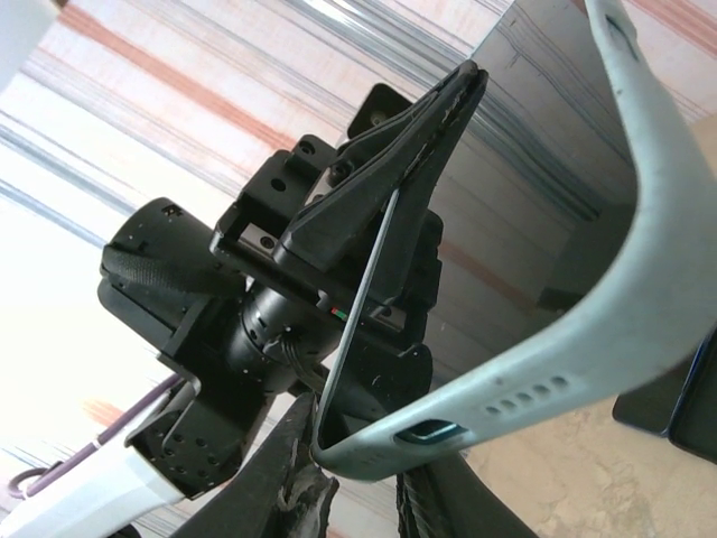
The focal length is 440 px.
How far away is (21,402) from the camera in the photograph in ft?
2.254

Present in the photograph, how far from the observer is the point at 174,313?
257 millimetres

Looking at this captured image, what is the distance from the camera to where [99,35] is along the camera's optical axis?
734 mm

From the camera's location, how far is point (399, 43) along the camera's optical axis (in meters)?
0.749

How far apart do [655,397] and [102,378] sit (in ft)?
2.452

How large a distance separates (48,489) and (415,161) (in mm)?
352

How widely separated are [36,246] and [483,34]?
0.778m

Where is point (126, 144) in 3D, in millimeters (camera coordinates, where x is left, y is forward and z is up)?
(381, 727, 203)

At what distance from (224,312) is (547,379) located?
0.741 feet

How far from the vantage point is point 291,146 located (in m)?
0.750

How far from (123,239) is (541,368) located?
0.252m

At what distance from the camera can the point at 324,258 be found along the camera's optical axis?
15.4cm

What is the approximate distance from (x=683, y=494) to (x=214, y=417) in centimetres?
36.1

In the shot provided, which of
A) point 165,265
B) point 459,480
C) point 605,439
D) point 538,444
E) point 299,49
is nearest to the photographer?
point 459,480

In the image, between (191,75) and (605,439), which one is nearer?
(605,439)

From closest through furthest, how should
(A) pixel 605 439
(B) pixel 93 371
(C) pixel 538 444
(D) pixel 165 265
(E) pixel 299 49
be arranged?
1. (D) pixel 165 265
2. (A) pixel 605 439
3. (C) pixel 538 444
4. (B) pixel 93 371
5. (E) pixel 299 49

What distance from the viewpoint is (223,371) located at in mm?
261

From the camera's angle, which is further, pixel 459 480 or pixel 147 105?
pixel 147 105

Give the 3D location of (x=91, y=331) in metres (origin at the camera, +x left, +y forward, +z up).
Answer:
(0.425, 0.704, -0.104)

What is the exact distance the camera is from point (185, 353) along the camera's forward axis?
259 mm

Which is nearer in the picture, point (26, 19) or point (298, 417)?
point (298, 417)

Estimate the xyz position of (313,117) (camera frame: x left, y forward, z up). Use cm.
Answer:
(7.3, 75.5, 25.5)

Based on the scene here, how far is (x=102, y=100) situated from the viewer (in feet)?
2.389
